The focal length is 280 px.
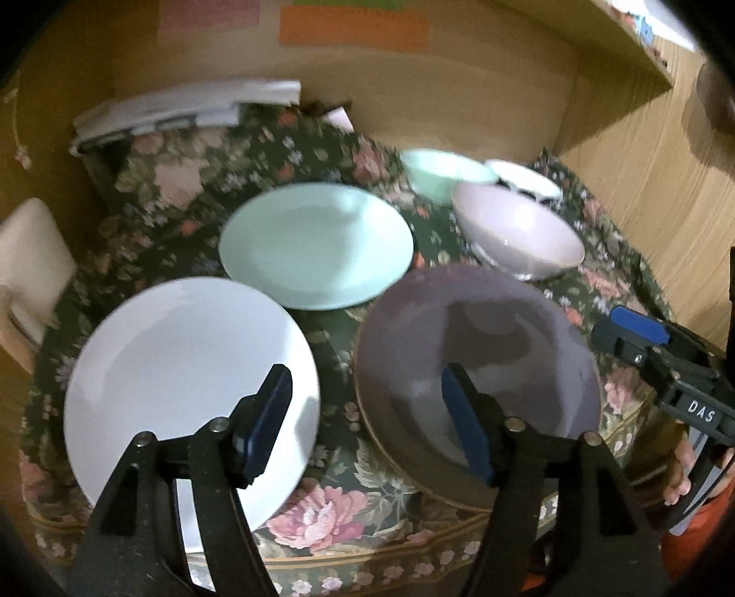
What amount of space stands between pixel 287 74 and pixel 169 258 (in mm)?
278

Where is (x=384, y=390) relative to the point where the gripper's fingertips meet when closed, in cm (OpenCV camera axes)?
(1.0, 2.3, 3.6)

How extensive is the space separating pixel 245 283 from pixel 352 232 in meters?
0.12

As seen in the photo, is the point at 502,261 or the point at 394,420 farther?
the point at 502,261

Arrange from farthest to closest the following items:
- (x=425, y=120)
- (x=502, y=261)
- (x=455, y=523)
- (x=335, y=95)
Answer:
(x=425, y=120)
(x=335, y=95)
(x=502, y=261)
(x=455, y=523)

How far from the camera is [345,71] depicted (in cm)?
29.3

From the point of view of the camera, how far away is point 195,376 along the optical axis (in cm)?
16.5

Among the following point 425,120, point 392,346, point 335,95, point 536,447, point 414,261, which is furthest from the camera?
point 425,120

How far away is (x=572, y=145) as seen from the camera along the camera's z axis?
0.38 meters

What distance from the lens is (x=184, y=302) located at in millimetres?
191

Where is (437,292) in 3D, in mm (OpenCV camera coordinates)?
(56, -3, 221)

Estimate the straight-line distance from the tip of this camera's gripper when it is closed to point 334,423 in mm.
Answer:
57

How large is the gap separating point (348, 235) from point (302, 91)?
0.751ft

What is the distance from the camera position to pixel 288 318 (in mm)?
182

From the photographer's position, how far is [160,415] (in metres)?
0.14

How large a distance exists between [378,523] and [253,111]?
0.35 meters

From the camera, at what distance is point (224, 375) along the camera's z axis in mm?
170

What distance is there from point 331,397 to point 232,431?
107 mm

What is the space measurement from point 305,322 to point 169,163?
0.21 metres

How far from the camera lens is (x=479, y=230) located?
0.706ft

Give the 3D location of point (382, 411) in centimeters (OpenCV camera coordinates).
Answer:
(0.9, 6.7, 15.5)

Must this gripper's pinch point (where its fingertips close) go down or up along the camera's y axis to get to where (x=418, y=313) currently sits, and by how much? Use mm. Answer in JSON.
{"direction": "up", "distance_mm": 21}

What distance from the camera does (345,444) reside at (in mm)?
153

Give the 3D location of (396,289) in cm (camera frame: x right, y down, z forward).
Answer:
(2.2, -0.5, 21.3)

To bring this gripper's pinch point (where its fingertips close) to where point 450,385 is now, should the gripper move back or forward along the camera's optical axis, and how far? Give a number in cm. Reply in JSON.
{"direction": "back", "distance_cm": 2.7}

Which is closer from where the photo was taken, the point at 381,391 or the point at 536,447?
the point at 536,447

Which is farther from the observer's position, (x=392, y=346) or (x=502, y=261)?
(x=502, y=261)
